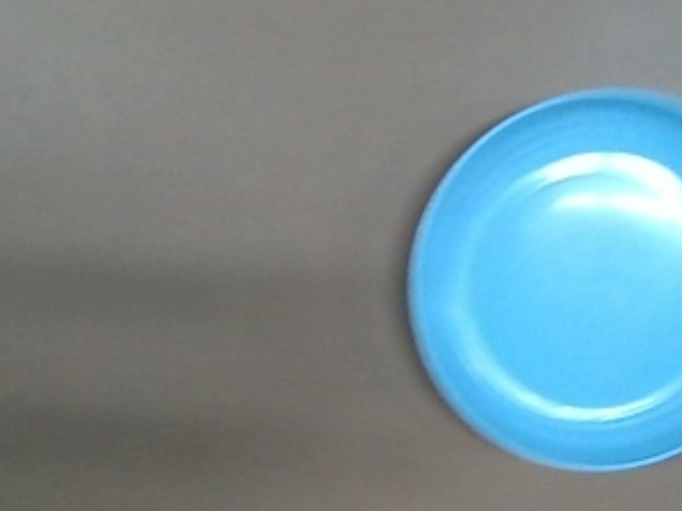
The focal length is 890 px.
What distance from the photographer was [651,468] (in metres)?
0.48

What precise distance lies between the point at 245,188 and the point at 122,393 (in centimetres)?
13.8

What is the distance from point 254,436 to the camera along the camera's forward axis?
0.50 meters

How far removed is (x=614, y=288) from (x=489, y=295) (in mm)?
68

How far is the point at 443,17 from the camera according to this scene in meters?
0.47

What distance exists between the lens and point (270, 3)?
0.48 m

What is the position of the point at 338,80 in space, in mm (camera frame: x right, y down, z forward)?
(0, -91, 483)

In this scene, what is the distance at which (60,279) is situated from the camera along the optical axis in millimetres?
511

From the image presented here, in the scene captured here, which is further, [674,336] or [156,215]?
[156,215]

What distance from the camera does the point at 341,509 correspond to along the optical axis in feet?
1.64

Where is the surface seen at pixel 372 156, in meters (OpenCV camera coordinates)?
(0.018, -0.052, 0.483)

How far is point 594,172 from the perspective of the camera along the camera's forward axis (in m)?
0.47

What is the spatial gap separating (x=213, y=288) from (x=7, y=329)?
0.401 feet

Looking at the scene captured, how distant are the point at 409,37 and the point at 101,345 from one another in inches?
9.47

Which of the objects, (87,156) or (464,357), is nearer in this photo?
(464,357)

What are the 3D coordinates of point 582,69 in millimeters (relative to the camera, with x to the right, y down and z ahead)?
(127, -96, 466)

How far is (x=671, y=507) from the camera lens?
0.48m

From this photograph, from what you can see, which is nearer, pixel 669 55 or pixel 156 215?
pixel 669 55

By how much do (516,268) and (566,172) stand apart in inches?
2.24

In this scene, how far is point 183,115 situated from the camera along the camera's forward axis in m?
0.49

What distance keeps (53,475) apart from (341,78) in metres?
0.28
